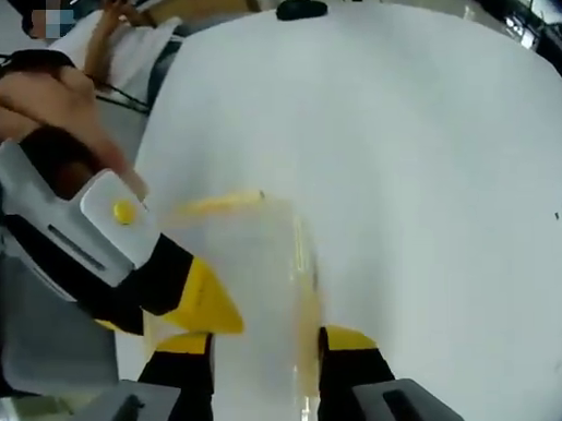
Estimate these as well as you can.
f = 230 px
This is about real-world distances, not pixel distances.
The estimated distance from the point at <353, 320> to the point at <235, 23> is 22.1 in.
The real-world distance between the point at <422, 118> and the point at <141, 84> is approximately 30.8 in.
The real-world distance between the point at <160, 190> and the point at <82, 252> is approximately 8.7 in.
The point at <160, 190> is at a depth of 10.1 in.
The distance from the camera to the point at <353, 320> is 6.7 in.
The distance between the lens and the point at <141, 84> is 22.8 in.
